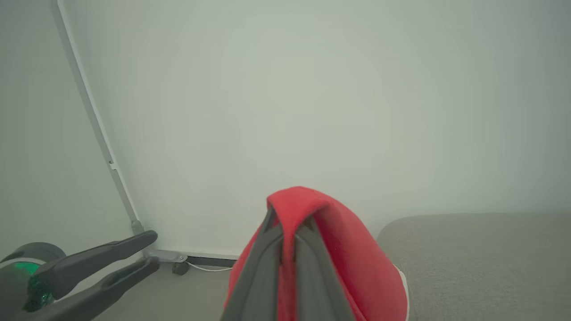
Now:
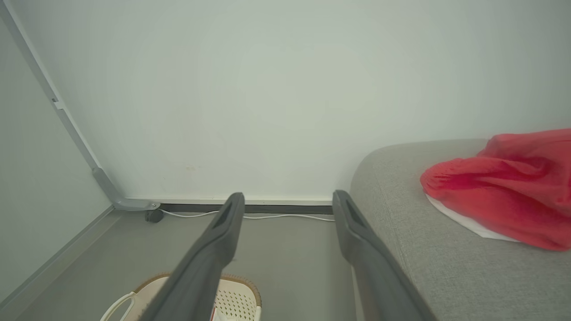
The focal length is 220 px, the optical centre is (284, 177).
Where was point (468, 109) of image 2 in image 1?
[484, 180]
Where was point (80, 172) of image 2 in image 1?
[121, 224]
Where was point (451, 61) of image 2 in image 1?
[462, 139]
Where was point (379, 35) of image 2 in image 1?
[393, 119]
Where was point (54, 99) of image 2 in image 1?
[110, 161]
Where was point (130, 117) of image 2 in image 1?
[173, 178]
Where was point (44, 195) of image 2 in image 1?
[88, 245]
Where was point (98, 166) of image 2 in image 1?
[137, 218]
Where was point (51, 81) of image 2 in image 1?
[110, 146]
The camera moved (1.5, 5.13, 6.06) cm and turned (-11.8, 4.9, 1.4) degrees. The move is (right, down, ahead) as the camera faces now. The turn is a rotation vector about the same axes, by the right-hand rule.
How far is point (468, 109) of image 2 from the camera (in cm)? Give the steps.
Same point in image 1: (484, 180)
Lens distortion: too large to triangulate
Depth ≈ 57.4 cm
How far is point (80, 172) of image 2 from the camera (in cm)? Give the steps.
Same point in image 1: (121, 224)
Lens distortion: too large to triangulate
Depth ≈ 80.0 cm
